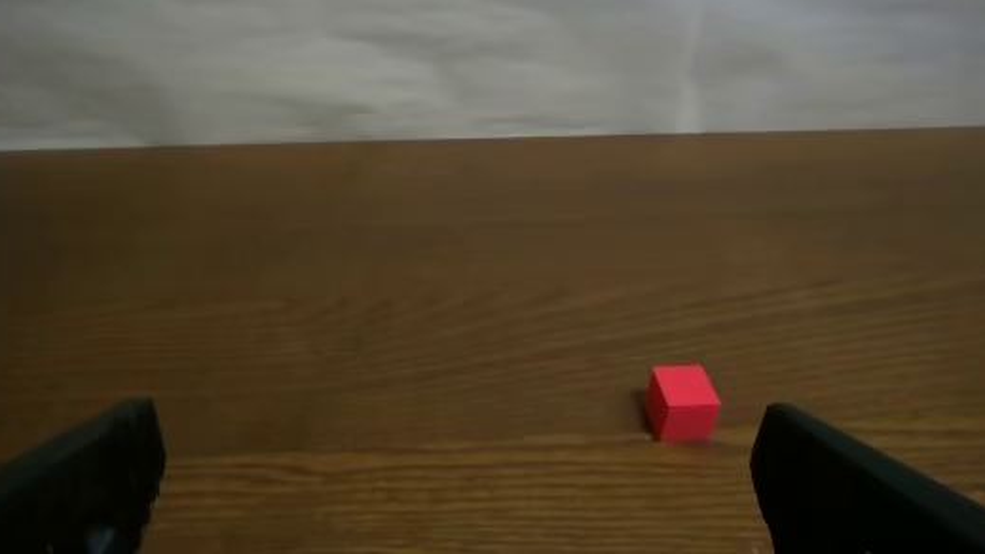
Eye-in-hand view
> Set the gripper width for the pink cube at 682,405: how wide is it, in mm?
Somewhere near 37mm.
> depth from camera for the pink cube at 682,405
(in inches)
That's 11.7in.
